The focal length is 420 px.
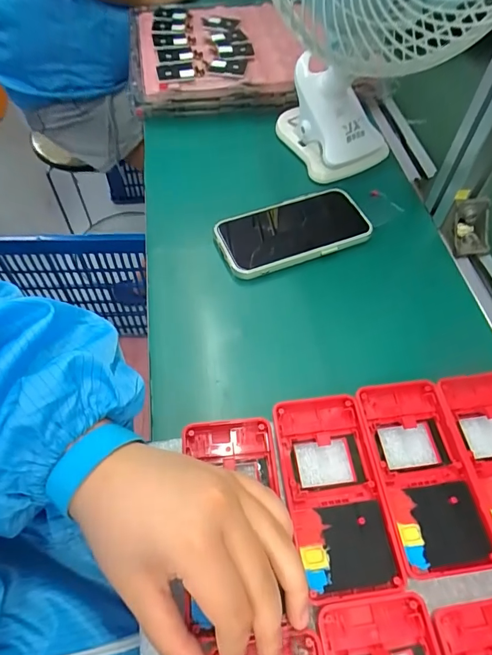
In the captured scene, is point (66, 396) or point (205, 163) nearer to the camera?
point (66, 396)

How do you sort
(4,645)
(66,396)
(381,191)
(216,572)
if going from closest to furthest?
1. (216,572)
2. (66,396)
3. (4,645)
4. (381,191)

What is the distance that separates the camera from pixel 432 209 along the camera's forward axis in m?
0.452

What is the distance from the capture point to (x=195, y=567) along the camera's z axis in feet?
0.643

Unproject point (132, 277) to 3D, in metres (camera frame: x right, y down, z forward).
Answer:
(-0.275, -0.120, 1.021)

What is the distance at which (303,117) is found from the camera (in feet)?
1.648

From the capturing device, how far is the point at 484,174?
1.302 feet

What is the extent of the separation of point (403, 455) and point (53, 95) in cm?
82.7

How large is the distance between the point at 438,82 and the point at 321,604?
584 millimetres

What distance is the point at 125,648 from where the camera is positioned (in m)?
0.301

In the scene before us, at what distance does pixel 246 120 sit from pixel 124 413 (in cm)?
45.3

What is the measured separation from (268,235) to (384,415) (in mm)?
366

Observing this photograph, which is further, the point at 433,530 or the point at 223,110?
the point at 223,110

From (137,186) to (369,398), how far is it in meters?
1.417

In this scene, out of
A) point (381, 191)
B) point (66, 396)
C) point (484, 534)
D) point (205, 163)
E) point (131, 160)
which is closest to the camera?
point (66, 396)

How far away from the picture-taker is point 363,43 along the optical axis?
38.5cm

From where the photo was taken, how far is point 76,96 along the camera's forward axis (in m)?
0.778

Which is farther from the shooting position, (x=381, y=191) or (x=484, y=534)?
(x=381, y=191)

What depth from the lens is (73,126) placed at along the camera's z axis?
0.823 m

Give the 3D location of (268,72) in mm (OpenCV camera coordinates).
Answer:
(32, -357, 589)

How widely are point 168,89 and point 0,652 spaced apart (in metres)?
0.566

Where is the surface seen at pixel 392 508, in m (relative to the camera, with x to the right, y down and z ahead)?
(0.094, 0.116, 0.270)

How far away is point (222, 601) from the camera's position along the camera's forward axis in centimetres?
19.6
